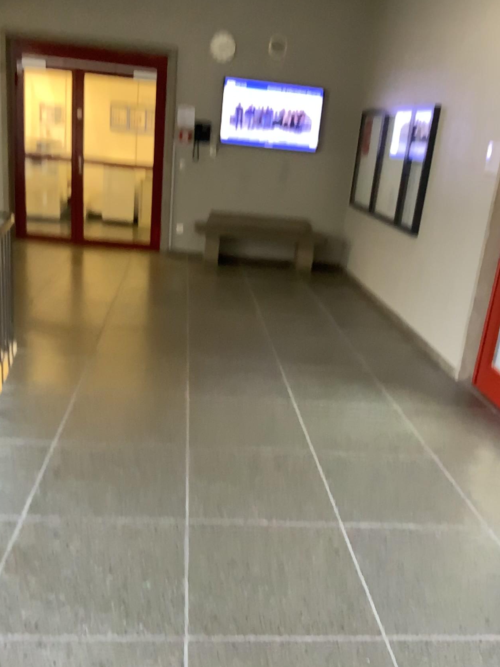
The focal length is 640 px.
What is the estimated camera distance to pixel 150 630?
2109 mm

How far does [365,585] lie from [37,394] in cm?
221

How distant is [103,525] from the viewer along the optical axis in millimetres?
2612

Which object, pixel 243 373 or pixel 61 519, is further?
pixel 243 373

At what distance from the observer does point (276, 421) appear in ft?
12.1

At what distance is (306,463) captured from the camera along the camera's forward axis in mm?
3254

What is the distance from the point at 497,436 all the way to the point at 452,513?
1.03 meters

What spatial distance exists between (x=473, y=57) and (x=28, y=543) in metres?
4.44

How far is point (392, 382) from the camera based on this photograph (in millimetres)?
4428

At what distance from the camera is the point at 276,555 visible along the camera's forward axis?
2.53 meters

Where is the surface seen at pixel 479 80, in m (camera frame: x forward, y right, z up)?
(4.64, 1.67, 1.83)

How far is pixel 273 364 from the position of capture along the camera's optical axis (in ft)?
14.9

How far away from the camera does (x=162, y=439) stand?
3.35m

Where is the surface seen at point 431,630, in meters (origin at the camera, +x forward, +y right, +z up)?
(2.22, 0.63, -1.04)

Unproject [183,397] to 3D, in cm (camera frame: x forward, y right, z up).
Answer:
(387, -40, -39)

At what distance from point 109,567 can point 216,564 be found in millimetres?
402

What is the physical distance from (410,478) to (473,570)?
70cm

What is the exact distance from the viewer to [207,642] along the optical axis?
2.09 metres

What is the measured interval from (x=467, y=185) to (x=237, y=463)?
2901 millimetres
